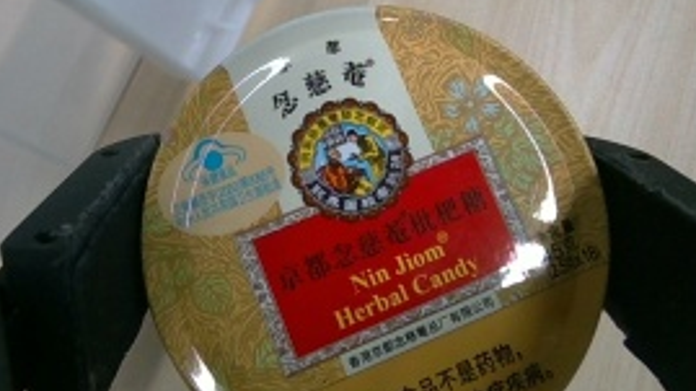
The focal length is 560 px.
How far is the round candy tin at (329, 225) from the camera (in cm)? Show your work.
Real span ≈ 6.6 cm
Endpoints: (146, 225), (606, 225)
Apparent span = 606 - 146 = 460 px
Depth = focal length · real span / apparent span = 560 · 6.6 / 460 = 8.0 cm
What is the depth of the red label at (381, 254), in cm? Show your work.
Real span ≈ 3.4 cm
Endpoints: (275, 299), (497, 206)
Apparent span = √((497 - 275)² + (299 - 206)²) = 241 px
Depth = focal length · real span / apparent span = 560 · 3.4 / 241 = 7.9 cm
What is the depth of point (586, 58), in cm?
19.5
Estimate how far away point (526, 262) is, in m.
0.079
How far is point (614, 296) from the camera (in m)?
0.085
